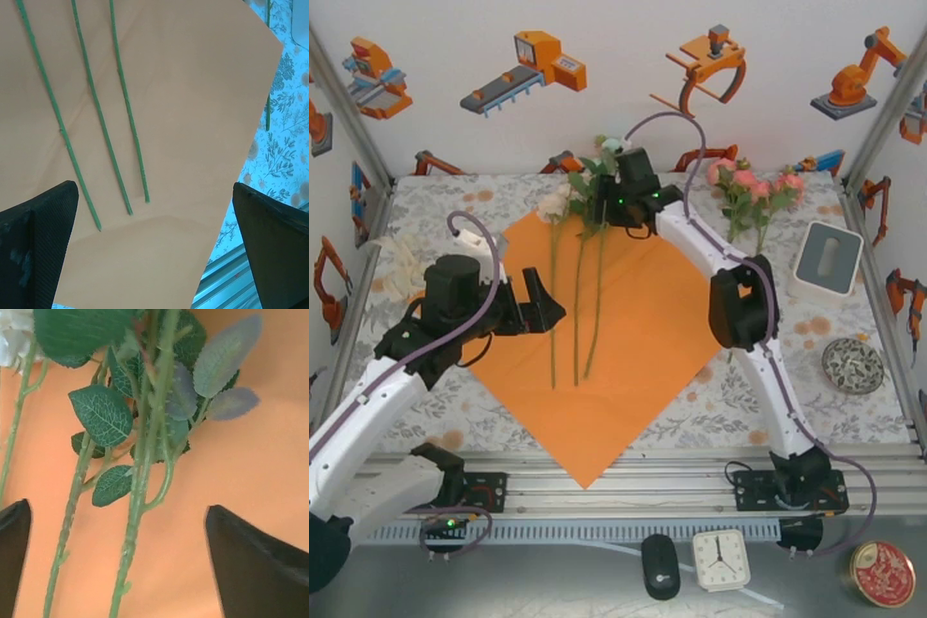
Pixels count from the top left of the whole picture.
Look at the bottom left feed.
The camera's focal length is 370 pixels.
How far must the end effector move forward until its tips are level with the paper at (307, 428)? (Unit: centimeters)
Roughly 5cm.
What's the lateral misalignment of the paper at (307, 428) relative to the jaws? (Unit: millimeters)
Around 97mm to the right.
